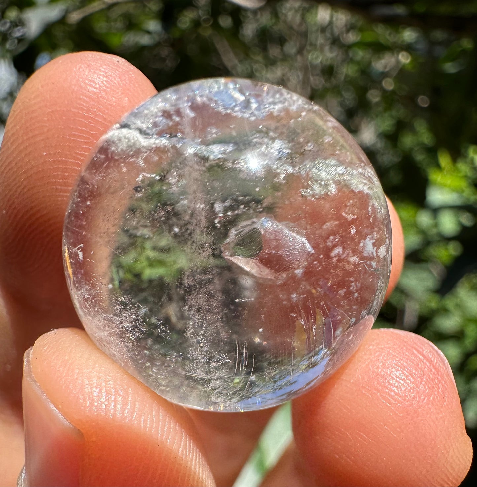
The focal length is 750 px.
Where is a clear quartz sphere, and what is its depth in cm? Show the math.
Location: (226, 244)
Opposite edges: (214, 80), (241, 409)
Span in pixels = √((241 - 214)² + (409 - 80)²) = 330 px
Real span ≈ 3.2 cm
Depth = focal length · real span / span in pixels = 750 · 3.2 / 330 = 7.3 cm
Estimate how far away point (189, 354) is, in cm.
7.2
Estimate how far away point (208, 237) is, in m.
0.070
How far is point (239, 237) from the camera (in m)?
0.070
